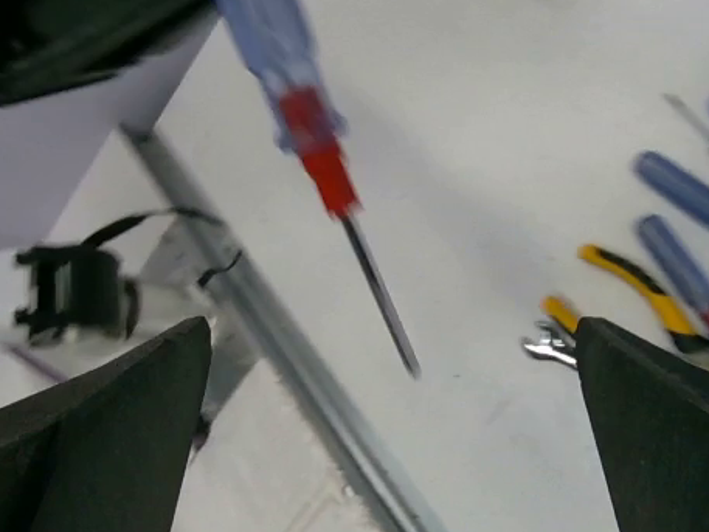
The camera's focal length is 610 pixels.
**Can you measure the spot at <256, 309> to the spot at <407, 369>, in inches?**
about 6.7 in

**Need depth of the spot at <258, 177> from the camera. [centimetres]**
about 59.3 cm

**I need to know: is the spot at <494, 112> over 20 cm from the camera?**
yes

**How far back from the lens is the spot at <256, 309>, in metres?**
about 0.561 m

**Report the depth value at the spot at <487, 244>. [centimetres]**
about 42.9 cm

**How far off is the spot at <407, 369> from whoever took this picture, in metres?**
about 0.456 m

